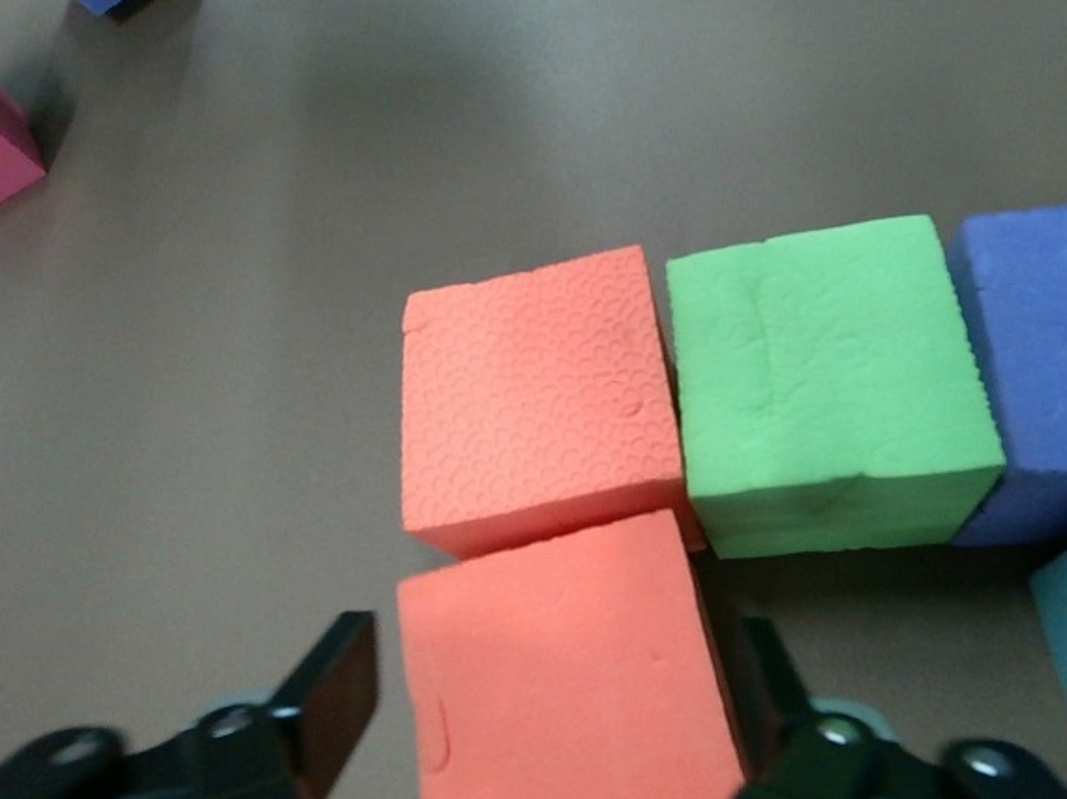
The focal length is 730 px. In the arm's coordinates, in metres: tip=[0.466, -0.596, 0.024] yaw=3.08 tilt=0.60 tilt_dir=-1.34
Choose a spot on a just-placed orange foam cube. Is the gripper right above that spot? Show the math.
Just-placed orange foam cube: pixel (559, 698)
Spot straight below the gripper: (556, 664)
Error right in the picture ≈ 0.009 m
Error up in the picture ≈ -0.009 m
Picture right, in the arm's axes = (cos(yaw), sin(yaw)) = (cos(3.08), sin(3.08)) = (-0.998, 0.062)
Picture up, in the arm's axes = (-sin(yaw), cos(yaw)) = (-0.062, -0.998)
Move = error right × picture right + error up × picture up = 0.009 × (-0.998, 0.062) + (-0.009) × (-0.062, -0.998) = (-0.008, 0.010) m
Goal = tip + move = (0.466, -0.596) + (-0.008, 0.010) = (0.458, -0.586) m
Distance to move = √((-0.008)² + 0.010²) = 0.013 m
Lined up (within 0.02 m)? 0.013 < 0.02, so yes
